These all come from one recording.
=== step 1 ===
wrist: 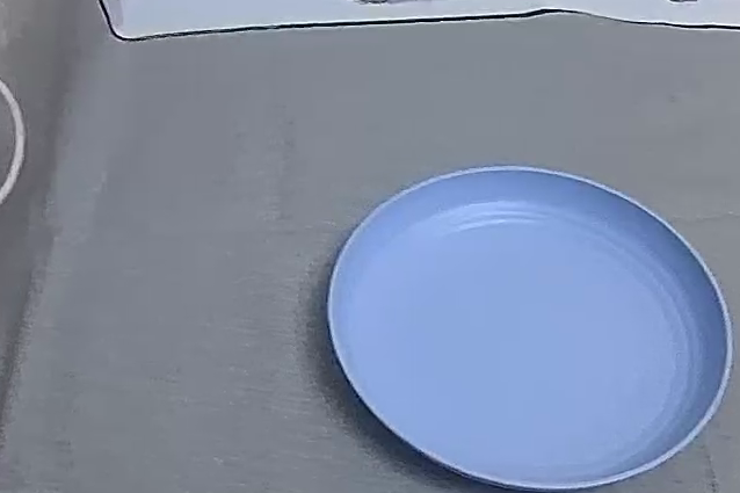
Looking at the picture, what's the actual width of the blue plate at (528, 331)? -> 0.199 meters.
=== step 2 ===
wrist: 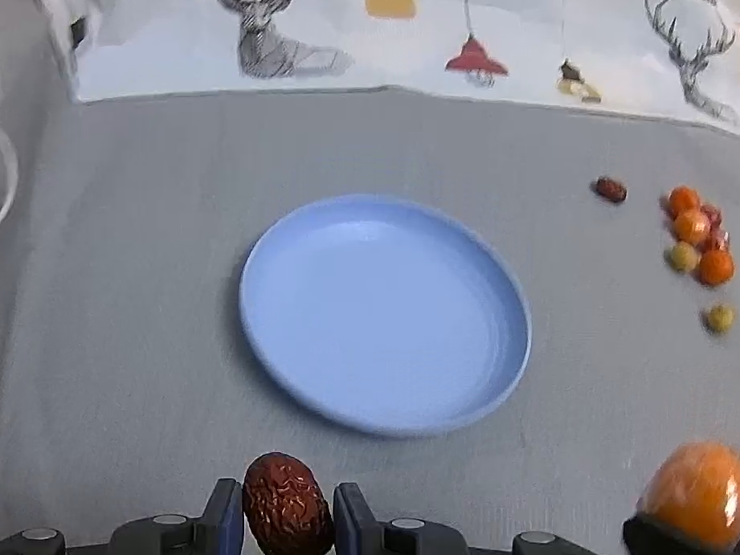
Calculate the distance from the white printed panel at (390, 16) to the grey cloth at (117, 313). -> 0.472 meters.
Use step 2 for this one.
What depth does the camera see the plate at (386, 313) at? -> 0.407 meters.
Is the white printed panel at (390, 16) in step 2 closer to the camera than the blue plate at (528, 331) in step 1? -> No.
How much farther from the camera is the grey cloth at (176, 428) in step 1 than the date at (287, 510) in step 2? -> 0.259 meters.
